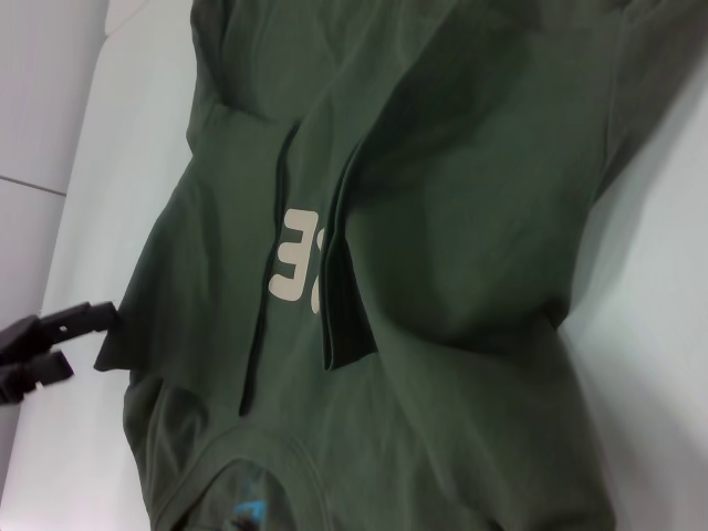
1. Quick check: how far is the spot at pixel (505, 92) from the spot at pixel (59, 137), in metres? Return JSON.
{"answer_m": 0.730}
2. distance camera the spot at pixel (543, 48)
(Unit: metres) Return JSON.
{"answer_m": 0.268}
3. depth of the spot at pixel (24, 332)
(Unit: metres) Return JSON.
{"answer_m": 0.450}
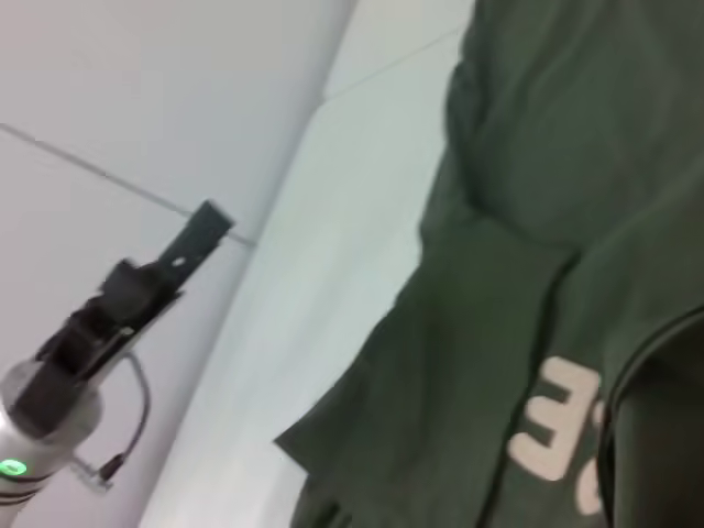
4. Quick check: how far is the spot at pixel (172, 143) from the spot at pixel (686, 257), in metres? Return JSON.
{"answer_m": 0.639}
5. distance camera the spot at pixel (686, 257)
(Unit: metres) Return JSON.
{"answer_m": 0.279}
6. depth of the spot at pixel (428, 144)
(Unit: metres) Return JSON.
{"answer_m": 0.529}
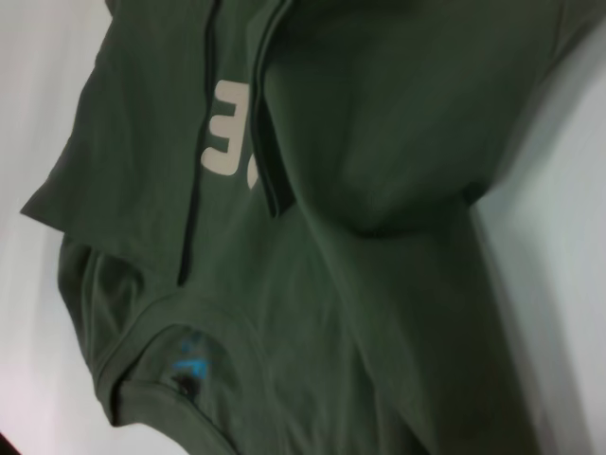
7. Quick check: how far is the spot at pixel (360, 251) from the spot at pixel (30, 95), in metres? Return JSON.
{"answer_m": 0.503}
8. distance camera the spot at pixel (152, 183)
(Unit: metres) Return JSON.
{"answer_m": 0.375}
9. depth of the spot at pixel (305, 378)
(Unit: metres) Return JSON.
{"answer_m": 0.266}
